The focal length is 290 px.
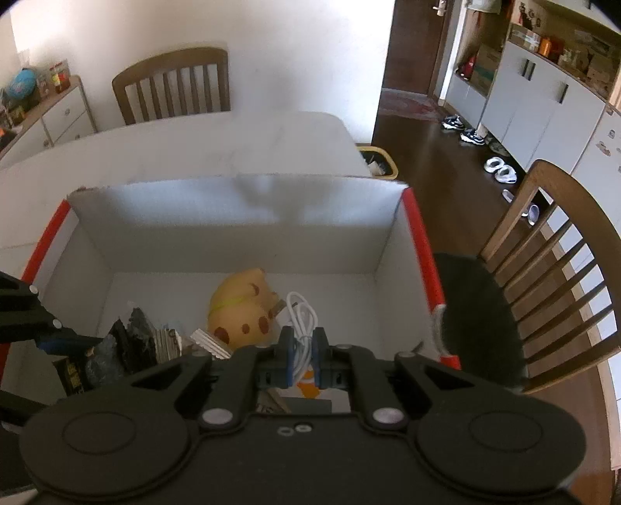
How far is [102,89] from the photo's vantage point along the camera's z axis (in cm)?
84.7

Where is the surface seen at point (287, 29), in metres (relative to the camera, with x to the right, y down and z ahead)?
(-0.062, -0.868, 0.802)

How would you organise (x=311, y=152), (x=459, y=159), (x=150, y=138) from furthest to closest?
(x=459, y=159), (x=150, y=138), (x=311, y=152)

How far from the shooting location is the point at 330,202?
0.205 m

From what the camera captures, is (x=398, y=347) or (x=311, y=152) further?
(x=311, y=152)

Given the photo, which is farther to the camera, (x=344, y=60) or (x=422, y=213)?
(x=422, y=213)

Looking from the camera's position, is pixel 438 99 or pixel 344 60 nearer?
pixel 344 60

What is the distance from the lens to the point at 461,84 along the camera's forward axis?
196.0 cm

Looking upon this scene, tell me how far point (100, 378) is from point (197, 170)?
312 mm

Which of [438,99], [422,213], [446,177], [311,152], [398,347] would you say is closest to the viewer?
[398,347]

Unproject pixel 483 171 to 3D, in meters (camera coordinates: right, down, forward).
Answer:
(1.315, -0.695, 1.750)

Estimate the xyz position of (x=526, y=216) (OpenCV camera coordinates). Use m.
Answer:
(1.458, -0.323, 1.468)

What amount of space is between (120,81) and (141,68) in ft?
0.297

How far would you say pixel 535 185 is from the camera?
0.485 m

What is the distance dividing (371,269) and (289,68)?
40.73 inches

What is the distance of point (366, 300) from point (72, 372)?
24.3 centimetres

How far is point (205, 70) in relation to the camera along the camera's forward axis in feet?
2.855

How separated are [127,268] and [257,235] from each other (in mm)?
151

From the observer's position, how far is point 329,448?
0.048 metres

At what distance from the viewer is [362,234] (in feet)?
0.757

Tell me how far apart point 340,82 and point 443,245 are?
0.907m

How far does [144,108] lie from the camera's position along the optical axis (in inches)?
35.61

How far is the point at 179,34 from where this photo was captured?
0.750 meters
